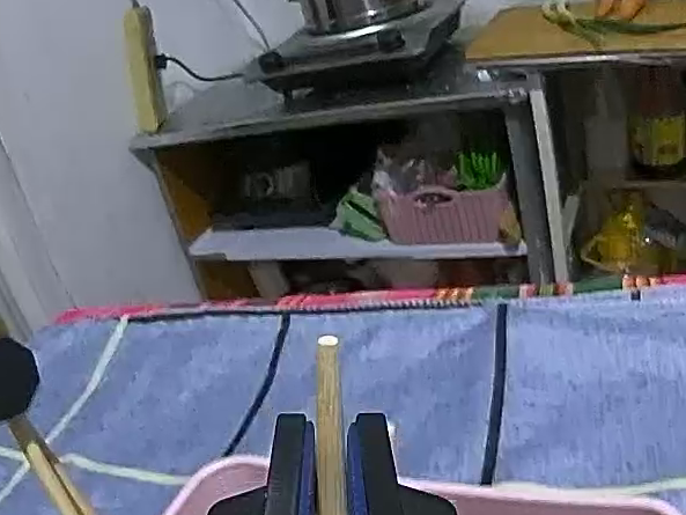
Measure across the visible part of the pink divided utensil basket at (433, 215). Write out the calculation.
Actual size ≈ 21.6 cm
Edges: (384, 225), (507, 208)
Size in the image = sqrt((507 - 384)^2 + (225 - 208)^2) = 124 px
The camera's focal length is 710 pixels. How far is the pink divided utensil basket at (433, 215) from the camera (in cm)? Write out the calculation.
Distance = focal length * actual size / size in the image = 710 * 21.6 / 124 = 123.7 cm
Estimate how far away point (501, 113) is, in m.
1.110
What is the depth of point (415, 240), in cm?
121.6
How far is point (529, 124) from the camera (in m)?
1.032
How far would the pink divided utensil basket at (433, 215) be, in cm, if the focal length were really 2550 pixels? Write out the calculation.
Distance = focal length * actual size / size in the image = 2550 * 21.6 / 124 = 444.2 cm
